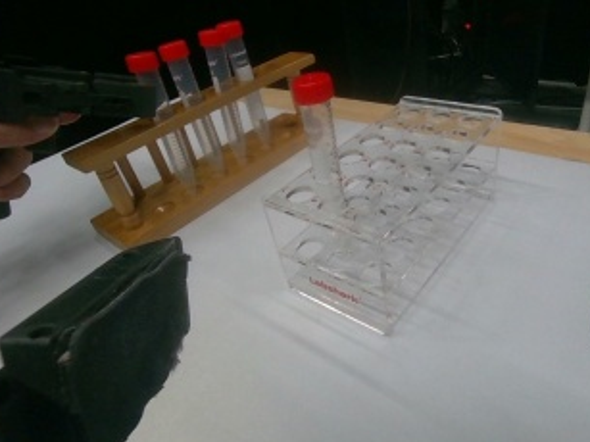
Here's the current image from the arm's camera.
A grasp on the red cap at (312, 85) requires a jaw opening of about 21 millimetres.
